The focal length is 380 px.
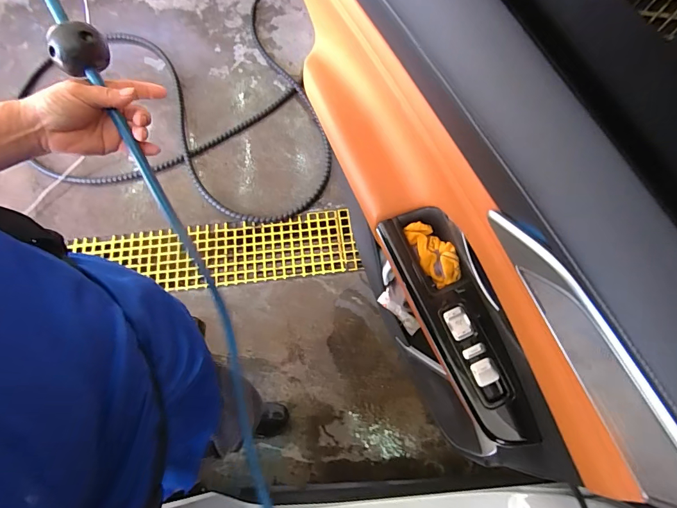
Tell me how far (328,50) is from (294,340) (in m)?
1.078

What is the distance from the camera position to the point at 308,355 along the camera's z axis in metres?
1.437

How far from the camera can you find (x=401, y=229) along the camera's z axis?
22.08 inches

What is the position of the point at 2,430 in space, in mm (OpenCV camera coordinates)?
(-174, 91, 198)

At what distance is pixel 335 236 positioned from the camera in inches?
64.07

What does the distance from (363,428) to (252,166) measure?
1.198 metres

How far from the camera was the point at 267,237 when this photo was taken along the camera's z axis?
5.378ft

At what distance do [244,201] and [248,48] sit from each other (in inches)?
38.97

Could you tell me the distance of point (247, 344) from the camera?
1.451 metres

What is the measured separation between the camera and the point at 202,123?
1885mm

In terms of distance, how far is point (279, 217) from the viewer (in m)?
1.663

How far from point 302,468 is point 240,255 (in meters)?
0.840

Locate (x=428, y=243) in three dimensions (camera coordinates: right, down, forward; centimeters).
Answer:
(13.3, -1.6, 56.7)

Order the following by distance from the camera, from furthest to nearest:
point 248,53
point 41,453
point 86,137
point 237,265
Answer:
point 248,53
point 237,265
point 86,137
point 41,453

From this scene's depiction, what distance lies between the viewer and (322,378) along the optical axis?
1.401 meters

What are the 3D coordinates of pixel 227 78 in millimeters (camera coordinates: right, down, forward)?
(-580, -919, 2012)

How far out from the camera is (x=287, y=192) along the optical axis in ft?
5.654

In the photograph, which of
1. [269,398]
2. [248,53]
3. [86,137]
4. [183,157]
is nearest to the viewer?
[86,137]

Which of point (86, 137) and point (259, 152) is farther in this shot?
point (259, 152)

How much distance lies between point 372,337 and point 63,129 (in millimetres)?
1191

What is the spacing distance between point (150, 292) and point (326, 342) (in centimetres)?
104.0

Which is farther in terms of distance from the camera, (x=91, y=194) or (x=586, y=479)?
(x=91, y=194)

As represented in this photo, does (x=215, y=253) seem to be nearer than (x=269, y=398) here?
No
